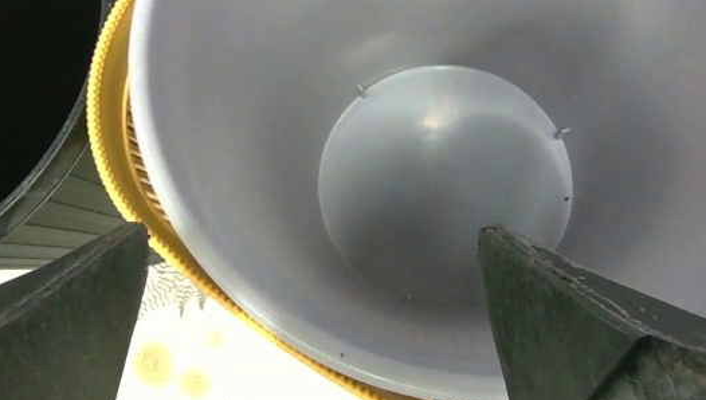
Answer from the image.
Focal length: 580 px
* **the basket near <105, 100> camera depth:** 21.3 cm
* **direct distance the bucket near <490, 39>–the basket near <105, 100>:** 28.6 cm
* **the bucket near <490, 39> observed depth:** 41.2 cm
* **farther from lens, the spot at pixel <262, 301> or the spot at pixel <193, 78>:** the spot at pixel <193, 78>
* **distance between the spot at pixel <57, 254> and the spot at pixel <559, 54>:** 33.2 cm
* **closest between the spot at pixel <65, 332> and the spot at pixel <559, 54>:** the spot at pixel <65, 332>
